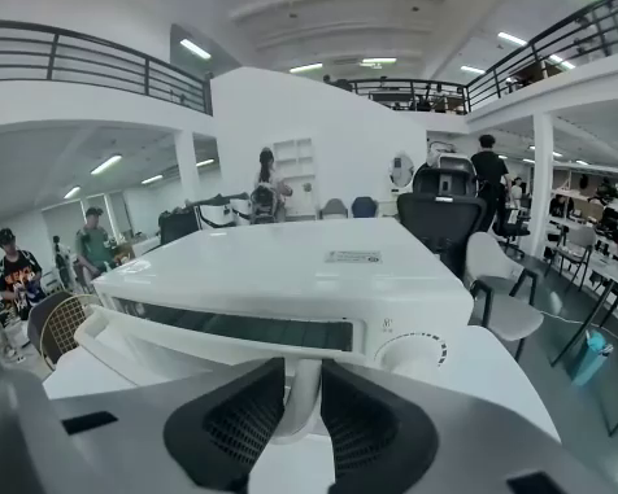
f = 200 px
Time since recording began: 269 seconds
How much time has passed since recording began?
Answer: 269 seconds
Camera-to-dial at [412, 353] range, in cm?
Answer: The depth is 12 cm.
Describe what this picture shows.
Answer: A gripper is close to a white appliance with a round knob, in a large white room with chairs, people and an upper level with black railings.
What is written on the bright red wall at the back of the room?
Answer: The back wall is white, not red.
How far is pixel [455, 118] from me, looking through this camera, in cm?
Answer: It's 364 cm away.
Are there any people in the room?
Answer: Yes, several people can be seen in the room.
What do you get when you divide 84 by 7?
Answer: Dividing 84 by 7 gives 12.
